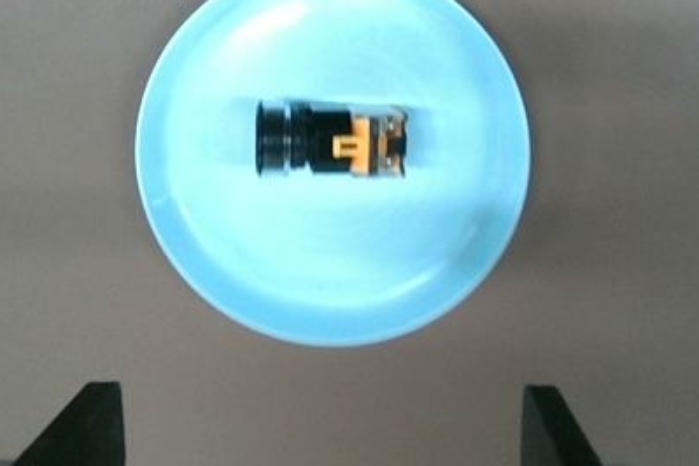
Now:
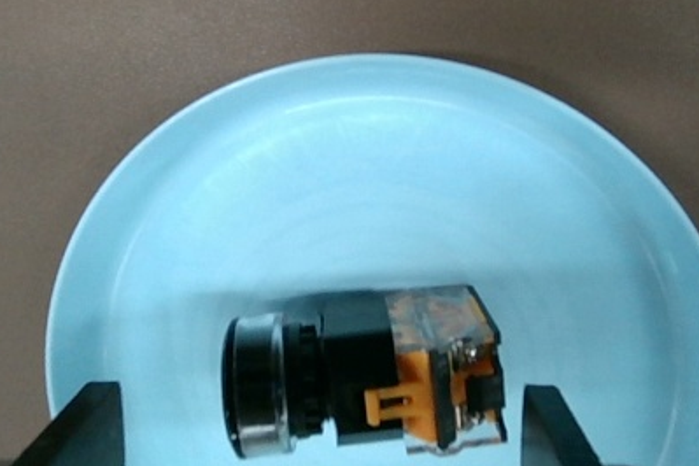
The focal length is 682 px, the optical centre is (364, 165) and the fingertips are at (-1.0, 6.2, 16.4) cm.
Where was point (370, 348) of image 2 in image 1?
[338, 117]
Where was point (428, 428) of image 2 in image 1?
[364, 163]
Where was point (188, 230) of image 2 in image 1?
[230, 56]
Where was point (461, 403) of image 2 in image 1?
[383, 152]
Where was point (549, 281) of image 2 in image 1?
[433, 100]
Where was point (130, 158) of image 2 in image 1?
[206, 5]
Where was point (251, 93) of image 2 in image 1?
out of view
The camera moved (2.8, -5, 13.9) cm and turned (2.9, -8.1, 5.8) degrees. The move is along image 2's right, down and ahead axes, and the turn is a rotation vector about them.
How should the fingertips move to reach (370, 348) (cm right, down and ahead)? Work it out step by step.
Same point in image 1: (338, 117)
Lens distortion: small
Corrected for the turn = (338, 117) rotated by (-2.9, 8.1, -5.8) degrees = (431, 149)
Disparity in y = 149 - 348 = -199 px
Pixels from centre = 149 - 165 = -16 px
Depth = (focal length × move down - pixels from centre × move ahead) / disparity = (682 × (-5) - (-16) × 13.9) / (-199) = (-3410 - (-222.4)) / (-199) = -3187.6 / (-199) = 16.0 cm
Right of the camera = (x - centre x) × depth / focal length = (370 - 364) × 16.0 / 682 = 0.1 cm
Down from the camera = (y - centre y) × depth / focal length = (348 - 165) × 16.0 / 682 = 4.3 cm
Offset = (right, down, depth) - fingertips = (0.1, 4.3, 16.0) - (-1.0, 6.2, 16.4) = (1.1, -1.9, -0.4) cm
Between the fingers? no
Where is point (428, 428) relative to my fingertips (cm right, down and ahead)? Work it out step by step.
Same point in image 1: (364, 163)
Lens distortion: small
Corrected for the turn = (364, 163) rotated by (-2.9, 8.1, -5.8) degrees = (463, 193)
Disparity in y = 193 - 428 = -235 px
Pixels from centre = 193 - 165 = 28 px
Depth = (focal length × move down - pixels from centre × move ahead) / disparity = (682 × (-5) - 28 × 13.9) / (-235) = (-3410 - 389.2) / (-235) = -3799.2 / (-235) = 16.2 cm
Right of the camera = (x - centre x) × depth / focal length = (428 - 364) × 16.2 / 682 = 1.5 cm
Down from the camera = (y - centre y) × depth / focal length = (428 - 165) × 16.2 / 682 = 6.2 cm
Offset = (right, down, depth) - fingertips = (1.5, 6.2, 16.2) - (-1.0, 6.2, 16.4) = (2.5, 0.0, -0.2) cm
Between the fingers? maybe
